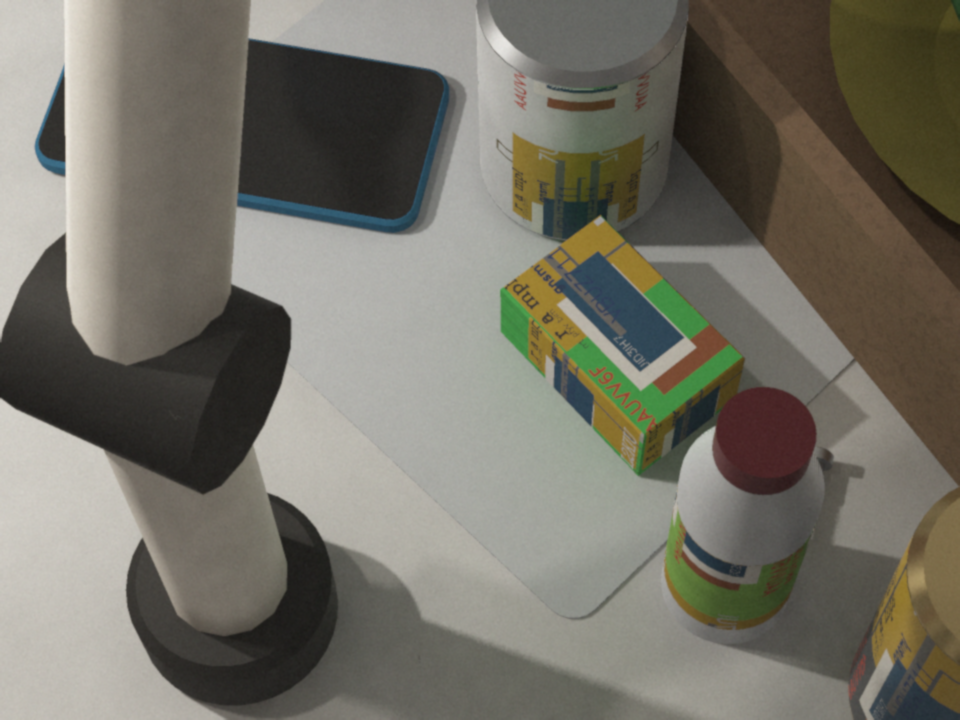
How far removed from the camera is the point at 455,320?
74.9 centimetres

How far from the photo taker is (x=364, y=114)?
2.566ft

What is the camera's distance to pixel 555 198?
2.406ft

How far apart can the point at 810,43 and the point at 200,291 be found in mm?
393

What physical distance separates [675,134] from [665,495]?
15.5 centimetres

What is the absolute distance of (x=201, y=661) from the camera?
0.65m

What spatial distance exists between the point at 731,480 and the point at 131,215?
216 millimetres

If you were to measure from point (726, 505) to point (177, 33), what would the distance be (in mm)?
254

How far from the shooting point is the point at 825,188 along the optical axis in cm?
68.7

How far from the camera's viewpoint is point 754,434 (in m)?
0.59

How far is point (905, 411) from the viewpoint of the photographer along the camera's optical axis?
2.370 ft

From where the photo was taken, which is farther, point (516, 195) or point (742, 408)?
point (516, 195)

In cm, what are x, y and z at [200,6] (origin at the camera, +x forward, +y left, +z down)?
(42.3, 6.0, -7.6)

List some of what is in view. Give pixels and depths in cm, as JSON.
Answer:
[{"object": "box", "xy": [620, 344], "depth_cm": 70.4}, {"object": "can", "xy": [577, 107], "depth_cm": 67.9}]

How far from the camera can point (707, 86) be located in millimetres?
732

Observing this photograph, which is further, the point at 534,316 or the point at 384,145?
the point at 384,145

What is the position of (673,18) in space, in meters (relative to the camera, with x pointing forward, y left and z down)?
(0.676, -0.067, -0.117)

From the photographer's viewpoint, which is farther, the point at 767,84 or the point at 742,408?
the point at 767,84
